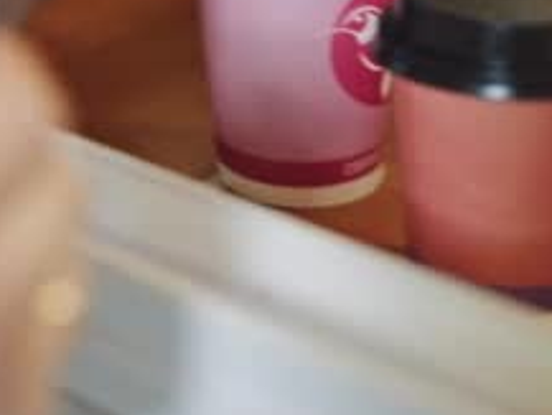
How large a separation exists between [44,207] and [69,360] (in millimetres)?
132

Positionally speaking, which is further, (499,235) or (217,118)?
(217,118)

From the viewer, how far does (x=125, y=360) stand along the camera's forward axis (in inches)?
18.6

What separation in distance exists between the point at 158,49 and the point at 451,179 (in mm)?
281

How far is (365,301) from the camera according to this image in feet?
1.43

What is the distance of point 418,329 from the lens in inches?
16.8

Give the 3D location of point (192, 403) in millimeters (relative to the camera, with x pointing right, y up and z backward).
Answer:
(-25, -57, -460)

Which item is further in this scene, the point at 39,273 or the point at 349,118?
the point at 349,118

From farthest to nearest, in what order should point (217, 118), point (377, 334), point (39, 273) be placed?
point (217, 118) → point (377, 334) → point (39, 273)

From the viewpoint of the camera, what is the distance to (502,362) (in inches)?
16.3

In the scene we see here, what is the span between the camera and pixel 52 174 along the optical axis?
37cm

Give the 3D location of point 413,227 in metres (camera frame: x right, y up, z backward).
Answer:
(0.05, -0.01, -0.53)

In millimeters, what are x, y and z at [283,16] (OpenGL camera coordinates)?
(3, 68, -558)

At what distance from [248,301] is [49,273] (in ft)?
0.30

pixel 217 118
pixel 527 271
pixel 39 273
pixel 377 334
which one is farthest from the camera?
pixel 217 118

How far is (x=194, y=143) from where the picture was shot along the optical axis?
25.8 inches

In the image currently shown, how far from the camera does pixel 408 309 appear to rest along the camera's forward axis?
0.43 metres

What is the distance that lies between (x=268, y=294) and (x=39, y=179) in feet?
0.34

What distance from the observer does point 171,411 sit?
47 centimetres

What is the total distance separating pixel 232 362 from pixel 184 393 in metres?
0.03

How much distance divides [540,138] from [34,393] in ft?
0.61

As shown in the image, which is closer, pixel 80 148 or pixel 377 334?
pixel 377 334

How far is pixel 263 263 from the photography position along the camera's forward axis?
45cm
